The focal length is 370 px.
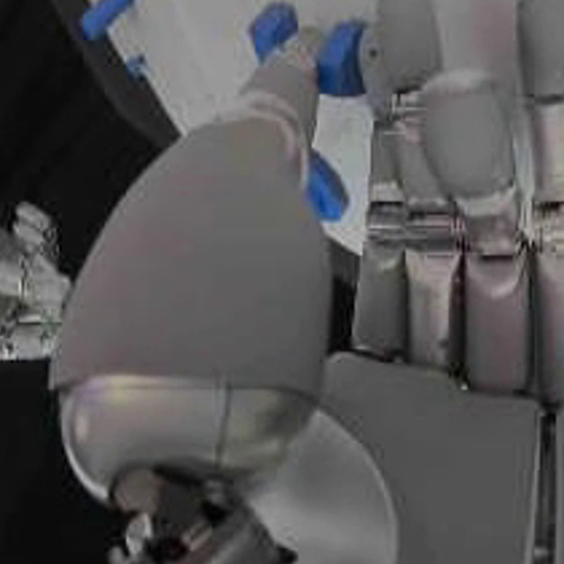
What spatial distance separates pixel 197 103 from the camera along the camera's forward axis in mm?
277

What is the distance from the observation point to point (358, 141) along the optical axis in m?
0.17

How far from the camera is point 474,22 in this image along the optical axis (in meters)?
0.08

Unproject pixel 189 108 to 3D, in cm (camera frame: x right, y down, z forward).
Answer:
(-8.4, -11.7, 29.9)

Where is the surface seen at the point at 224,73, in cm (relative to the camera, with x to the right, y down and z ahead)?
(-3.8, -10.0, 20.7)

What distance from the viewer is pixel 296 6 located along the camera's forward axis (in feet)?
0.39

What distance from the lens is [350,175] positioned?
19.8 centimetres

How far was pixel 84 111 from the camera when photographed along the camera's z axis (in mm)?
1162

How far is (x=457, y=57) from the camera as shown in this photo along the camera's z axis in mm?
93

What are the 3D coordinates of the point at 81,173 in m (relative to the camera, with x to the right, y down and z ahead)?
(-0.694, -0.256, 1.145)

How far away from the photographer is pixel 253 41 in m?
0.12

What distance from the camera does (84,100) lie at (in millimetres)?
1117
